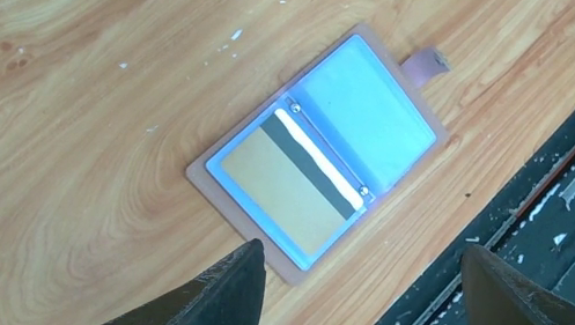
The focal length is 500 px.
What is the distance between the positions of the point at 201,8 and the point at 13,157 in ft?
0.450

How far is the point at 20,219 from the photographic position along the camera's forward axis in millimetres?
302

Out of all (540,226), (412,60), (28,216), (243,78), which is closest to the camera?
(28,216)

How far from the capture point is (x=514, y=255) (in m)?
0.378

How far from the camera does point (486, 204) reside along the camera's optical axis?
1.220 ft

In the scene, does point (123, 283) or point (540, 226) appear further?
point (540, 226)

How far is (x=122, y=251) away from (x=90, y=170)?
0.051 m

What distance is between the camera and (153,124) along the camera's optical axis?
319 millimetres

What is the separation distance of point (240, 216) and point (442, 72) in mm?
165

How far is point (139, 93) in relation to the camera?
1.041 ft

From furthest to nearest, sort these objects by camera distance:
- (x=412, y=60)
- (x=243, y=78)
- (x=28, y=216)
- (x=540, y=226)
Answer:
(x=540, y=226), (x=412, y=60), (x=243, y=78), (x=28, y=216)

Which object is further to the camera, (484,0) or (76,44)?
(484,0)

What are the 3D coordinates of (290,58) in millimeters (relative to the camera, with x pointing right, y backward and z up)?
(4, -339, 68)

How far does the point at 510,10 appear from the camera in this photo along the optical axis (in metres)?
0.380

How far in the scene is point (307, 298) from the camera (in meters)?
0.338

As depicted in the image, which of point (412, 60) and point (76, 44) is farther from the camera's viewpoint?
point (412, 60)

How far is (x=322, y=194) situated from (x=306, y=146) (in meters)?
0.034

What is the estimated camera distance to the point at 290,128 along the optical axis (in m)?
0.329

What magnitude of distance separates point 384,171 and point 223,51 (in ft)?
0.431

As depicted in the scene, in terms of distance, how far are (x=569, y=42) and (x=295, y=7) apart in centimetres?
23.6

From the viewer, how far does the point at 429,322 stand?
0.363 m

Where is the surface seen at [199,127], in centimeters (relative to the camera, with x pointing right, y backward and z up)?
(-5.3, -32.5, 2.1)

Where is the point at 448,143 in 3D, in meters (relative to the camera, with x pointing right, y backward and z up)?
(0.121, -0.365, 0.014)
